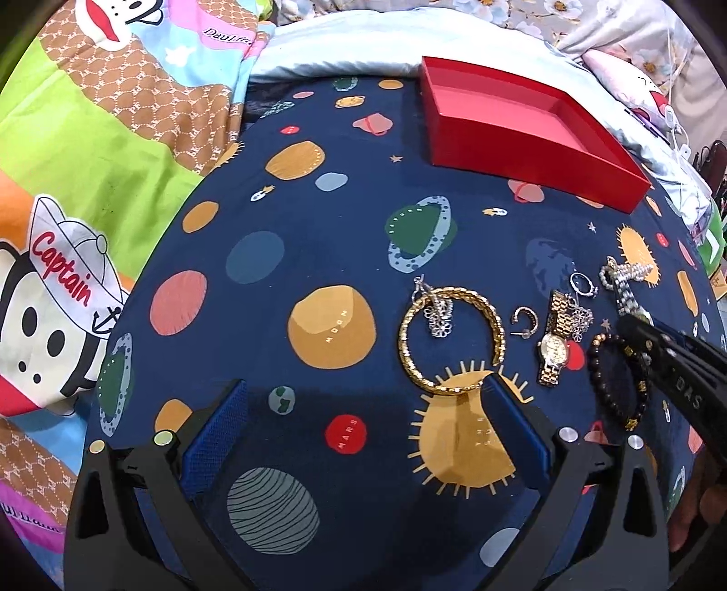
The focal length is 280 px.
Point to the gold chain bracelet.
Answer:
(450, 341)

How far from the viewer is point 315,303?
152 mm

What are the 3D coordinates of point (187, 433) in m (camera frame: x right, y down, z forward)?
(-0.055, 0.043, 0.067)

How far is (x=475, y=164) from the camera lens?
0.200 meters

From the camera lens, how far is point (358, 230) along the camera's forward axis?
0.177m

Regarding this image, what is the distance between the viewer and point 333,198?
0.192 m

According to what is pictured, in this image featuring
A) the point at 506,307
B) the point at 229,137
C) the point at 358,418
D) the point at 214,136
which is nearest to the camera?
the point at 358,418

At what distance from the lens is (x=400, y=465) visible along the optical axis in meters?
0.111

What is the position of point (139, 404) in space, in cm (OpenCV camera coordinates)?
(-13.7, 6.7, 12.1)

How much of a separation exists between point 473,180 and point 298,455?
8.82 inches

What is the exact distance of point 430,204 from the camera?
0.188 metres

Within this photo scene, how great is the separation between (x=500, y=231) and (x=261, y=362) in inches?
6.80

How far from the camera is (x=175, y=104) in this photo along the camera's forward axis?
24.0 cm

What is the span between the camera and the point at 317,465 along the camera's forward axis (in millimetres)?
112

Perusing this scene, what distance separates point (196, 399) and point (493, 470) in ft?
0.519

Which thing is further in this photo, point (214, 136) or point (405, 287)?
point (214, 136)

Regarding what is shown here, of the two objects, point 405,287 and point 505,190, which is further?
point 505,190

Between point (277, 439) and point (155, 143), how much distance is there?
0.326m
